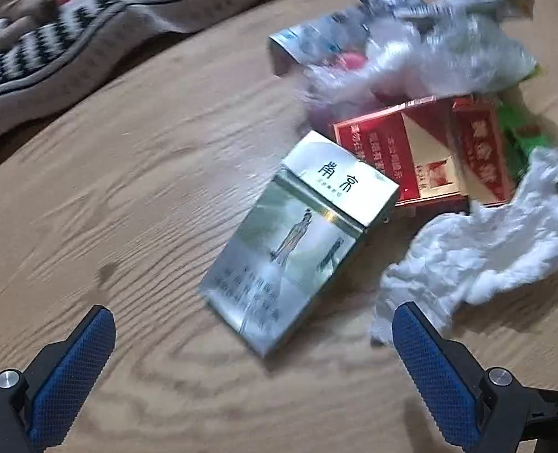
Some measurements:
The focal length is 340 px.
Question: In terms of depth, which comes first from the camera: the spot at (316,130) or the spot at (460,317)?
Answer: The spot at (460,317), it seems.

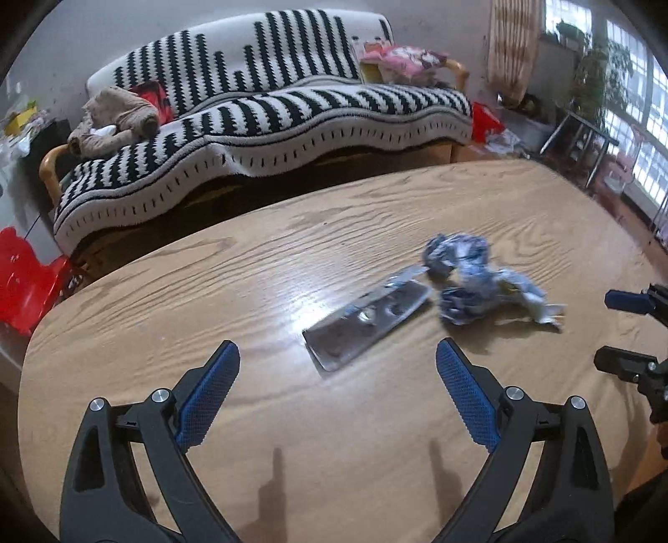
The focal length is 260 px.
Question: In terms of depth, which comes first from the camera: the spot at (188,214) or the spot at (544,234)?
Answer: The spot at (544,234), it seems.

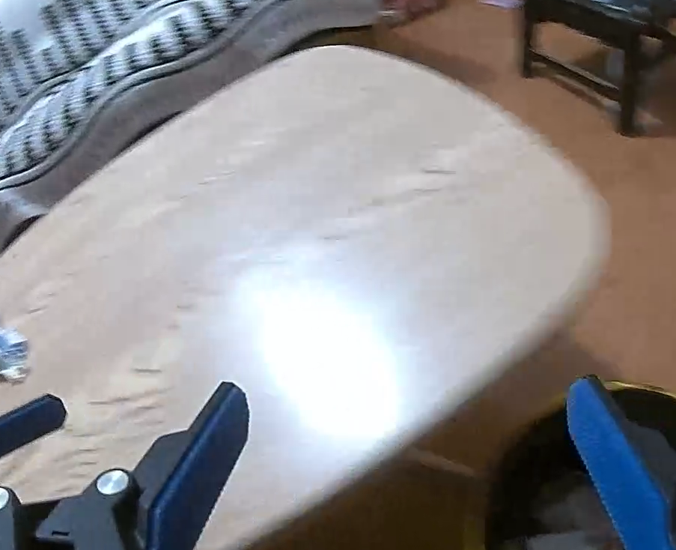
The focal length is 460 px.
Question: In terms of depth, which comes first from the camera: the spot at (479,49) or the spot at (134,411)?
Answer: The spot at (134,411), it seems.

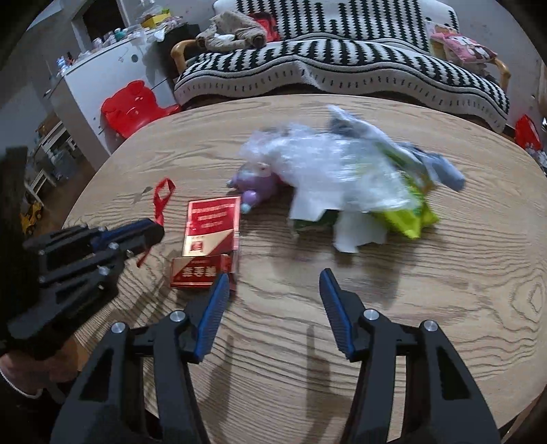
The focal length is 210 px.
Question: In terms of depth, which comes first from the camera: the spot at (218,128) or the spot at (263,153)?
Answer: The spot at (263,153), it seems.

